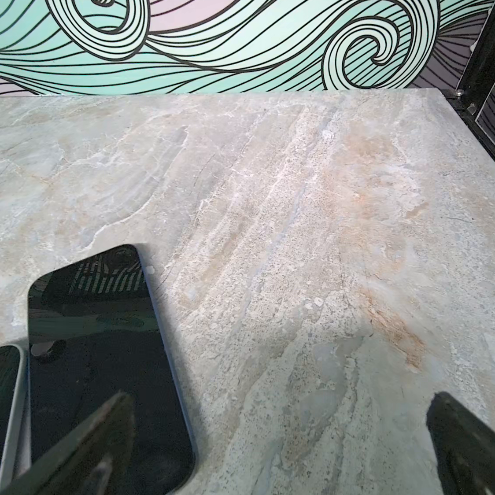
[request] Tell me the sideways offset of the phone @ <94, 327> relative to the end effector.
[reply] The arm's lateral step to align the jaws with the phone @ <94, 327> is 10.9 cm left.
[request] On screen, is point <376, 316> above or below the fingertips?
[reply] In the photo, point <376, 316> is above the fingertips.
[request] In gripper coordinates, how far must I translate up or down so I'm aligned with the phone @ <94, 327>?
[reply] The up/down offset of the phone @ <94, 327> from the tool axis, in gripper coordinates, is 3.8 cm down.
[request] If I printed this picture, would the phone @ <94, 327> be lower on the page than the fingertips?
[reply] No.
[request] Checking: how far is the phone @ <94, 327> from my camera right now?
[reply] The estimated depth of the phone @ <94, 327> from the camera is 18.0 cm.
